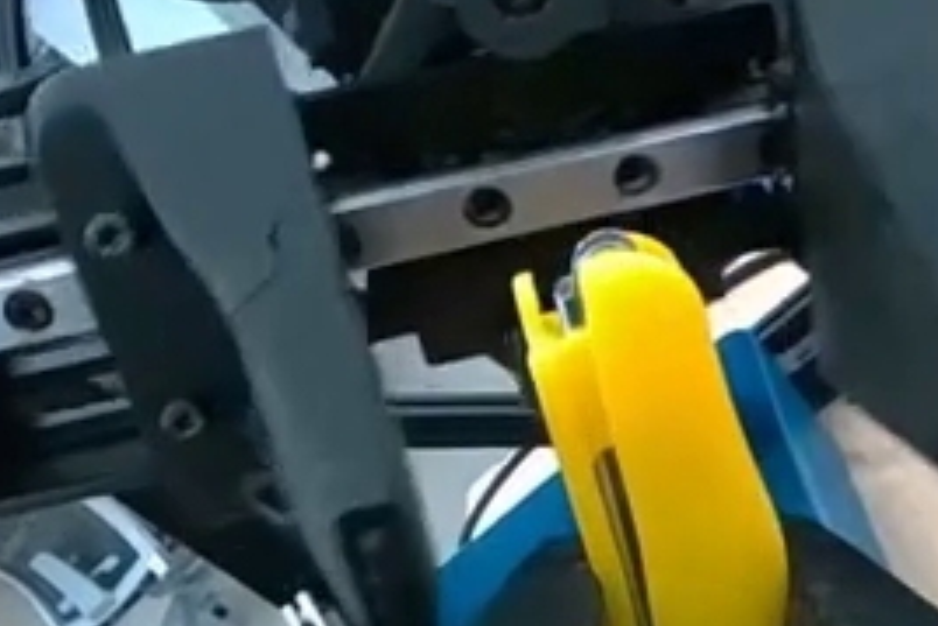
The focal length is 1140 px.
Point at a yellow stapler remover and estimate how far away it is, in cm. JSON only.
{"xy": [677, 519], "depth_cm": 9.0}
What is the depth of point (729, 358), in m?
0.517
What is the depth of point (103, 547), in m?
3.438
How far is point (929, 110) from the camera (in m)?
0.116
